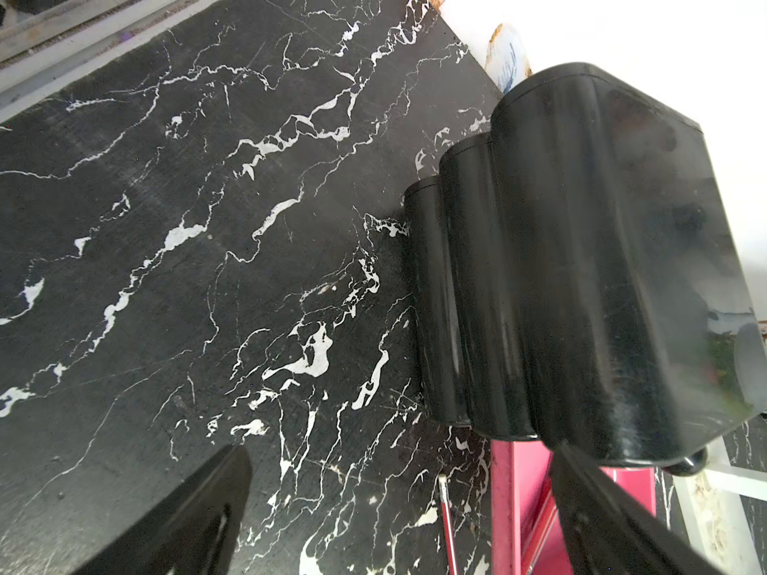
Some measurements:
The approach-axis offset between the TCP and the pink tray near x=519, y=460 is 7.9 centimeters.
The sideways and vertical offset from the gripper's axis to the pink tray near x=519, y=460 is 7.8 centimeters to the right and 10.9 centimeters down.
